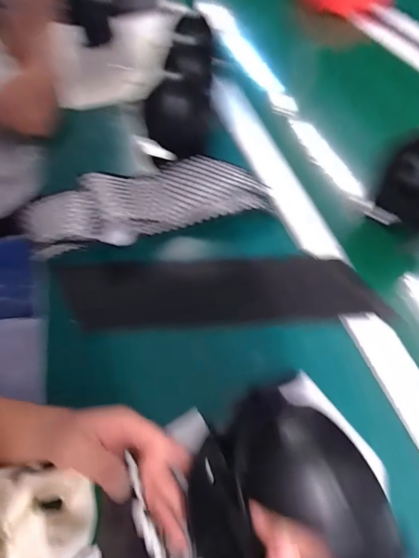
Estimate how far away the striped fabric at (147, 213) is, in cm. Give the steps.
Edge pixels: (23, 227), (263, 186)
True span ~ 35.2 cm
Span in pixels = sqrt((263 - 23)**2 + (227 - 186)**2) = 243 px
Focal length ~ 360 px
Distance = focal length * true span / span in pixels = 360 * 35.2 / 243 = 52.1 cm
